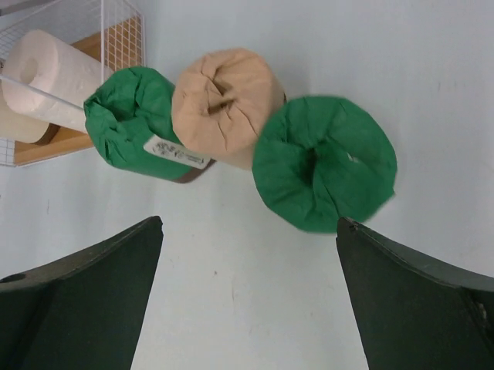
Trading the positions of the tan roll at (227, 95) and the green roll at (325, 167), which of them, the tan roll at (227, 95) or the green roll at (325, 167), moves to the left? the green roll
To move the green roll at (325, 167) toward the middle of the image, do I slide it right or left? left
